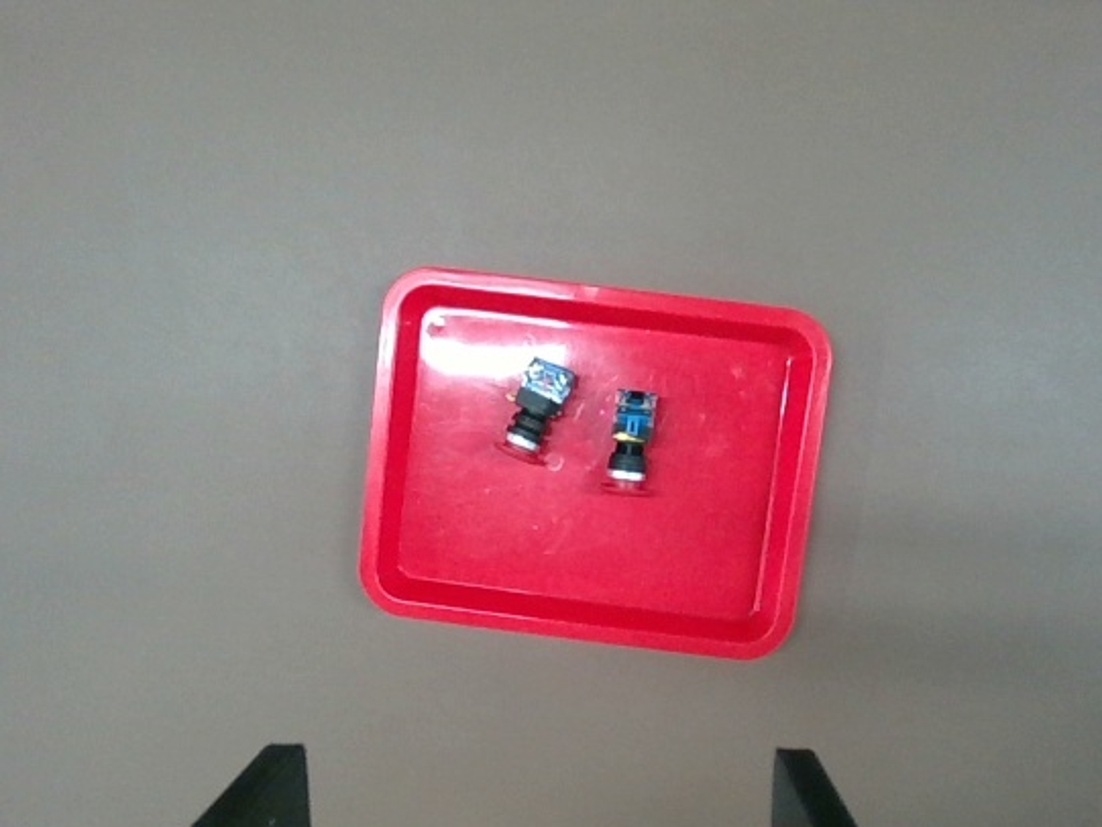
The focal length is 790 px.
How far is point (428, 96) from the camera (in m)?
0.593
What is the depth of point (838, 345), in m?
0.604
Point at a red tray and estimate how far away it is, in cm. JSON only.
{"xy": [477, 538], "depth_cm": 62.6}
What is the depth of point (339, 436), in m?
0.622
